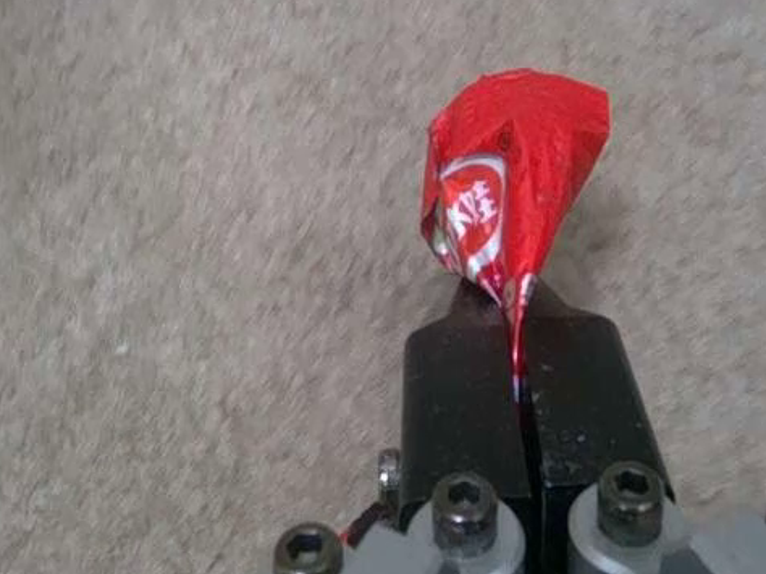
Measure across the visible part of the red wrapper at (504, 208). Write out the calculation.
Actual size ~ 2.4 cm
Opposite edges: (424, 178), (558, 229)
Apparent size = sqrt((558 - 424)**2 + (229 - 178)**2) = 143 px
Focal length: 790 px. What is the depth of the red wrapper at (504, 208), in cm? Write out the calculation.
Depth = focal length * actual size / apparent size = 790 * 2.4 / 143 = 13.3 cm
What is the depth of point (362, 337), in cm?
13.9
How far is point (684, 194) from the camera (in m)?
0.15
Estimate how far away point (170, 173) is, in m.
0.15
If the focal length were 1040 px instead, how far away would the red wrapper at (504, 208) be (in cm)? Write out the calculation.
Depth = focal length * actual size / apparent size = 1040 * 2.4 / 143 = 17.5 cm
